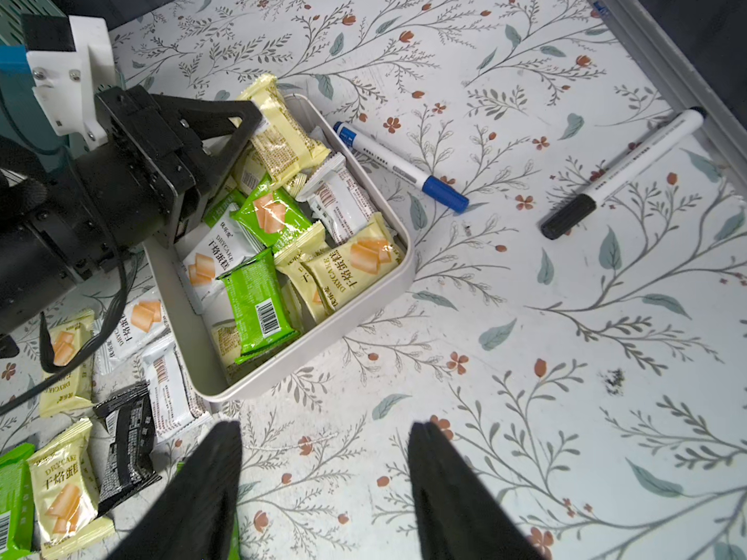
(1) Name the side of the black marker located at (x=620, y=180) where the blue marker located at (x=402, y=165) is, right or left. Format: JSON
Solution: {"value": "left"}
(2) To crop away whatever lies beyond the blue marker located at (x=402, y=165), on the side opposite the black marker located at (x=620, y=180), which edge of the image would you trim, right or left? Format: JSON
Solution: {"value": "left"}
